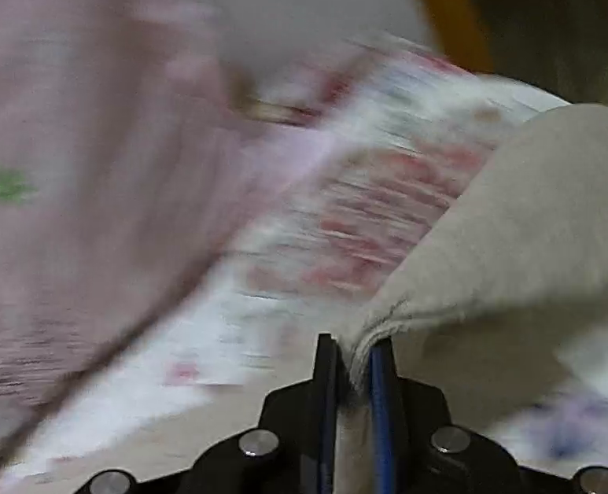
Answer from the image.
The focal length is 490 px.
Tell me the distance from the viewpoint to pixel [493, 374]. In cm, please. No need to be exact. It's 16 cm away.
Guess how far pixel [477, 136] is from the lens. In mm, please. Depth: 245 mm.
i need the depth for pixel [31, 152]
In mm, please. Roughly 220 mm.
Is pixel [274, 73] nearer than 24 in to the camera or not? yep
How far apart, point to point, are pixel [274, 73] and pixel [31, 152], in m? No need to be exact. roughly 0.23 m
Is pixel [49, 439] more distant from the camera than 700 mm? nope
